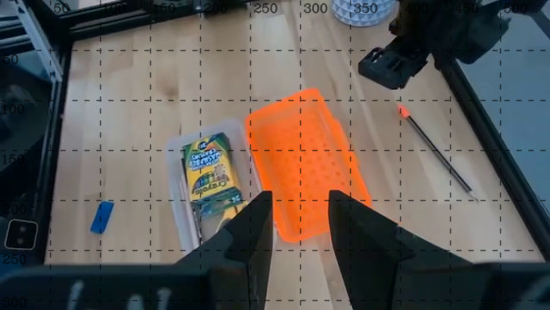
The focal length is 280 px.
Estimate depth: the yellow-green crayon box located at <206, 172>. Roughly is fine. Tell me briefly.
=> Looks like 0.42 meters.
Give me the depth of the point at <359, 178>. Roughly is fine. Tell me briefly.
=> Its depth is about 0.39 meters.
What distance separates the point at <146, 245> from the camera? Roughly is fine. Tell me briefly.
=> I'd estimate 0.42 meters.
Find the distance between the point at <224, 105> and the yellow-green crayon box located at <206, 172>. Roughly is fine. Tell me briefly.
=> Estimated: 0.15 meters.
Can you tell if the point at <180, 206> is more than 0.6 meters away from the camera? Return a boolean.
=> False
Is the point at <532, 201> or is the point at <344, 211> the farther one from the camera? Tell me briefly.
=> I think the point at <532, 201>.
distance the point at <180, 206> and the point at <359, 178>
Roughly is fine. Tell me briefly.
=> Roughly 0.27 meters.
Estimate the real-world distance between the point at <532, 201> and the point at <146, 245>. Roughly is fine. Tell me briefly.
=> 0.56 meters or so.
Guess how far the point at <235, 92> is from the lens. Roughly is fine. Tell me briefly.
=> Maybe 0.52 meters.
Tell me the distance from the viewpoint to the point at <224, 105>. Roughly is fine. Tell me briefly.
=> 0.51 meters from the camera.
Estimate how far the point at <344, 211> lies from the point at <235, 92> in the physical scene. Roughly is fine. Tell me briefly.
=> ~0.46 meters
